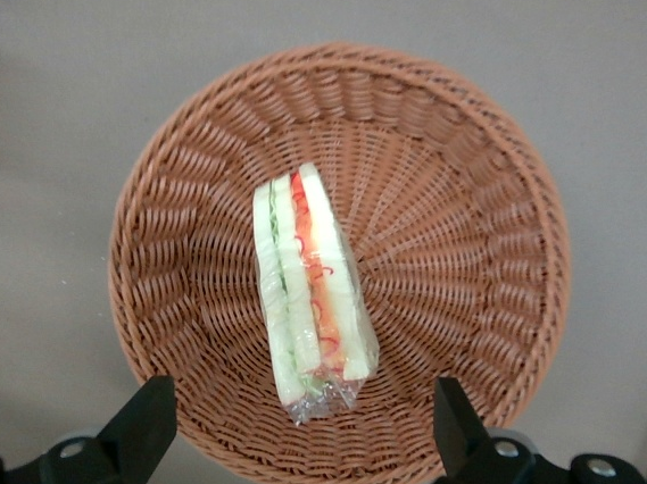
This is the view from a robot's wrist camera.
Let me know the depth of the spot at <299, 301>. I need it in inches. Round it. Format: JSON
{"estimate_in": 9}
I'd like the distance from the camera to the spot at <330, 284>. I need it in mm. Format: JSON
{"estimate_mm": 238}
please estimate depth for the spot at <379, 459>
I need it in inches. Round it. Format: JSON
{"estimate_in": 12}
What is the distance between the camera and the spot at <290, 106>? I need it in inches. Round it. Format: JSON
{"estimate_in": 12}
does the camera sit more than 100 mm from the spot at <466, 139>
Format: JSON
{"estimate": true}
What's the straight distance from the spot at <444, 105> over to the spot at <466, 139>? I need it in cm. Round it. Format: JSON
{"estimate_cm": 3}
